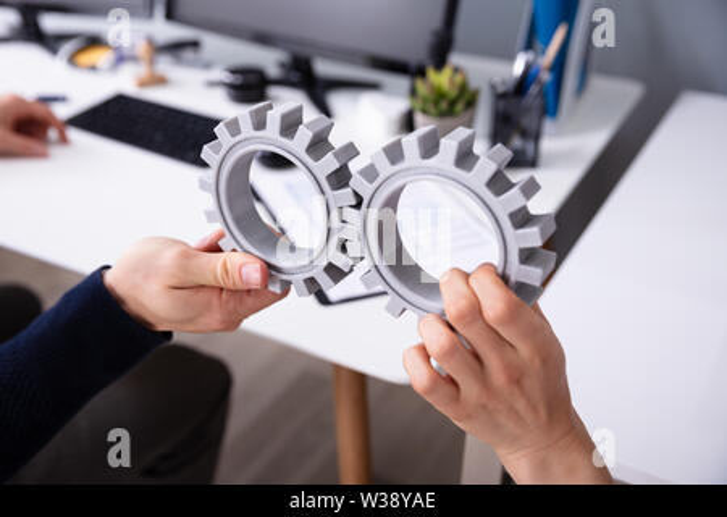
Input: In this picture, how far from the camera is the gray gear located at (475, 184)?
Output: 0.850 meters
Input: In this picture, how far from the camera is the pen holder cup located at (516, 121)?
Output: 1.404 meters
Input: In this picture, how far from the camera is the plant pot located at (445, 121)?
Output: 1.401 meters
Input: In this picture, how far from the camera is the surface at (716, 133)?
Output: 1.444 meters
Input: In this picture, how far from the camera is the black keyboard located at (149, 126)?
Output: 1.484 meters
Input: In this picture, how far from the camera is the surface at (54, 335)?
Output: 1.050 meters
